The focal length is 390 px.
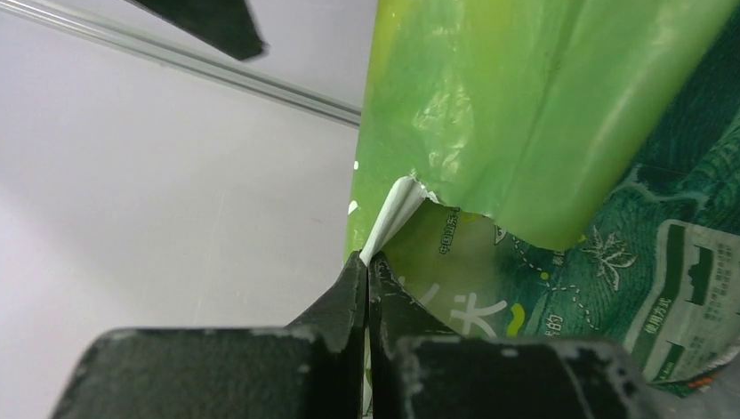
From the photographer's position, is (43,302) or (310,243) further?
(310,243)

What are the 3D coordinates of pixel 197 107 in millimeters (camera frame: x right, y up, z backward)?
(-284, 168, -631)

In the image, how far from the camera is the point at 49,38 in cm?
57.0

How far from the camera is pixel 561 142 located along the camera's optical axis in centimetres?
8.7

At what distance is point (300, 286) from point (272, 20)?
15.82 inches

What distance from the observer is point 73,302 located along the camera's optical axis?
0.485m

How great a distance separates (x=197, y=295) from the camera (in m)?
0.544

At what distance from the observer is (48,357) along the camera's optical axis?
459 millimetres

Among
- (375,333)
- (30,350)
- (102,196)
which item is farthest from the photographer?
(102,196)

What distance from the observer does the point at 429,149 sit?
0.116m

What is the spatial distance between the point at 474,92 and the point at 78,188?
60.3cm

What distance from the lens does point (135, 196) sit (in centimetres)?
55.3

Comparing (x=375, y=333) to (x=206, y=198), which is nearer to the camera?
(x=375, y=333)

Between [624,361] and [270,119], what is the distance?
0.696 metres

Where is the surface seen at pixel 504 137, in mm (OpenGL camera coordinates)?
(34, 18, -97)

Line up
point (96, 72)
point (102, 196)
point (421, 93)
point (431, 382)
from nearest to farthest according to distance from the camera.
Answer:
point (431, 382), point (421, 93), point (102, 196), point (96, 72)

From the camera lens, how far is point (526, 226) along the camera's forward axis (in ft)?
0.316

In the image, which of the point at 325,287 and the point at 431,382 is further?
the point at 325,287

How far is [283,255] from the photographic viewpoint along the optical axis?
24.16 inches

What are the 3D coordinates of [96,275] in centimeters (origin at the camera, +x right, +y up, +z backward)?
(-36.0, -8.7, -50.4)

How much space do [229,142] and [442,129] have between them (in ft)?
1.930

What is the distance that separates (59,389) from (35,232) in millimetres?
197

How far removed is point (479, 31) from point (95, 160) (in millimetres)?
612
